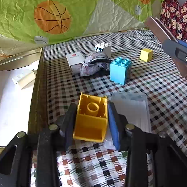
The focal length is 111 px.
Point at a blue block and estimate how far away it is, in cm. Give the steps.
Pixel: (120, 70)
Edges: (116, 83), (122, 57)
Apparent span = √((122 − 116)² + (83 − 57)²) = 27 px
True span ≈ 5.1 cm
Depth = focal length × true span ÷ apparent span = 111 × 5.1 ÷ 27 = 21.0 cm
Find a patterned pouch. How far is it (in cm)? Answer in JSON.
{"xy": [93, 65], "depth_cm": 21.2}
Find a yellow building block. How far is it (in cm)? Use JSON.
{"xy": [90, 118], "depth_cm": 10.0}
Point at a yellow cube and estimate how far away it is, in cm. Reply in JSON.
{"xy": [146, 54], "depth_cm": 26.7}
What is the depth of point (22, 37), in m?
0.381
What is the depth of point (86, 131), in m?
0.103
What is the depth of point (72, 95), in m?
0.191
